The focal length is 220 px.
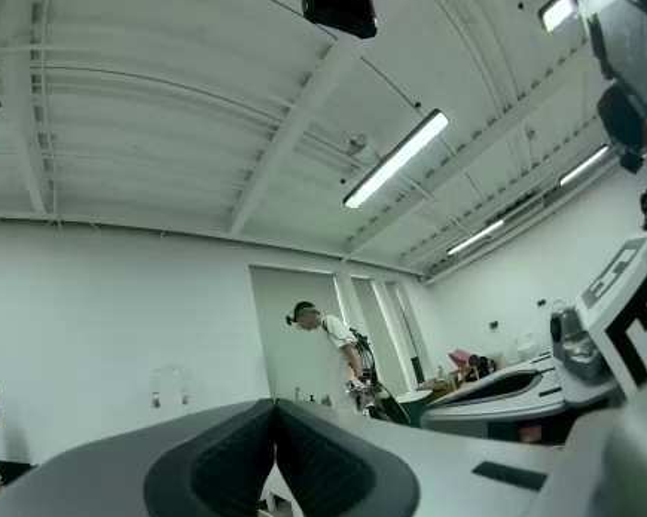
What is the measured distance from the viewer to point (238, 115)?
1510 mm

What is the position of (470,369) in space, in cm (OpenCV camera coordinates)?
(223.7, 152.5, 291.1)

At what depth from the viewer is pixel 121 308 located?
1.360m

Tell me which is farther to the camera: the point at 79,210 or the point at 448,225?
the point at 448,225

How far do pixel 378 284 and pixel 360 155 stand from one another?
2.787m

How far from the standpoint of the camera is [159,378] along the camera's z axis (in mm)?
1070

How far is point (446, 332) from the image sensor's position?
476.4cm

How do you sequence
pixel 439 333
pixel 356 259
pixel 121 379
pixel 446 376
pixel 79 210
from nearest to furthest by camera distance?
1. pixel 121 379
2. pixel 79 210
3. pixel 446 376
4. pixel 356 259
5. pixel 439 333

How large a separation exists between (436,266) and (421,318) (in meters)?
1.496

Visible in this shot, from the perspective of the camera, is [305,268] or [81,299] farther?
[305,268]

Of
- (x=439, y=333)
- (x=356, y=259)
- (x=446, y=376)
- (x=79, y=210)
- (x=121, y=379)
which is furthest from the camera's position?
(x=439, y=333)

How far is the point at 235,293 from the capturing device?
217.7 cm

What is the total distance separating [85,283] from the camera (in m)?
1.233

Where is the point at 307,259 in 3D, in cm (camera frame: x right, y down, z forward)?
(-22.9, 0.8, 321.3)

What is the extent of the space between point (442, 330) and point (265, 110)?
527.7 centimetres

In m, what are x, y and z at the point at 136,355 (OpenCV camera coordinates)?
(-1.447, 0.754, 1.256)

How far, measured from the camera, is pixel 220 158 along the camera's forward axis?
1.756 m

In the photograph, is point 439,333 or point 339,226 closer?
point 339,226

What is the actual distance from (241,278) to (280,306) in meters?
0.561

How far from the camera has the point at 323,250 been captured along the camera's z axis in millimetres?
3230

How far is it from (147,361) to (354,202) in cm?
239.6

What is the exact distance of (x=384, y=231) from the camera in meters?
3.258

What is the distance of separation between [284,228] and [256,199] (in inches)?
33.03
